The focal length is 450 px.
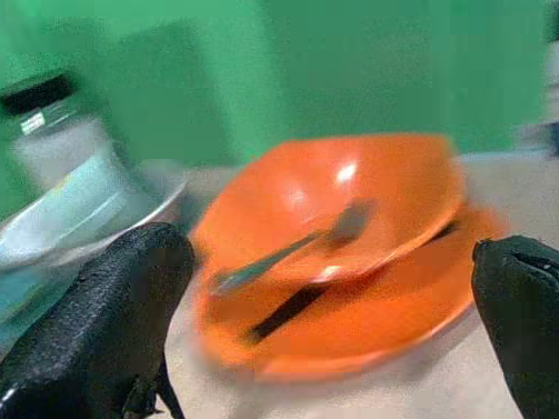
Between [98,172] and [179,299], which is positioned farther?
[98,172]

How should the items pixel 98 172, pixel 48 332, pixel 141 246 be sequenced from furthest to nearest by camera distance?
1. pixel 98 172
2. pixel 141 246
3. pixel 48 332

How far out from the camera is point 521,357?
0.080 m

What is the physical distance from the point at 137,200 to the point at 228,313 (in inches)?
6.74

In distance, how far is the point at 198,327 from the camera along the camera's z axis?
28.7cm

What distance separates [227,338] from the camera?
27.6 cm

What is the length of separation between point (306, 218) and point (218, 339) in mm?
127

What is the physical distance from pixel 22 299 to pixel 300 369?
226 millimetres

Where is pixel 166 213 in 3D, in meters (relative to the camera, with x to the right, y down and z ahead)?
(-0.094, 0.004, 0.379)

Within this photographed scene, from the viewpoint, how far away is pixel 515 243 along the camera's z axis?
86mm

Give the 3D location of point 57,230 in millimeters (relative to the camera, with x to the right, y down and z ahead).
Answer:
(-205, 20, 421)

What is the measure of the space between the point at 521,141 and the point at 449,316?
0.744ft

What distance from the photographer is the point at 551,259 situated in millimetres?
76

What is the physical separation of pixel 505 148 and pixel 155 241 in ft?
1.293

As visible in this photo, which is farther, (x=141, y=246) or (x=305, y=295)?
(x=305, y=295)

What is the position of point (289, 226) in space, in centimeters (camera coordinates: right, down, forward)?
(0.8, 1.3, 36.1)

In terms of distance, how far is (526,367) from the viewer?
7.8 cm

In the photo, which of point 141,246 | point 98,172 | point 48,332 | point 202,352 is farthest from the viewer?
point 98,172

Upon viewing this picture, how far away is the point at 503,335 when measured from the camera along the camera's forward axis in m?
0.086

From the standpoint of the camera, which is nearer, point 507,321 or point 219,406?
point 507,321

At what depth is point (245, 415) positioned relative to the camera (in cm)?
23.7

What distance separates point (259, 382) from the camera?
251 mm

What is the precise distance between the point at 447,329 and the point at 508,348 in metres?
0.167
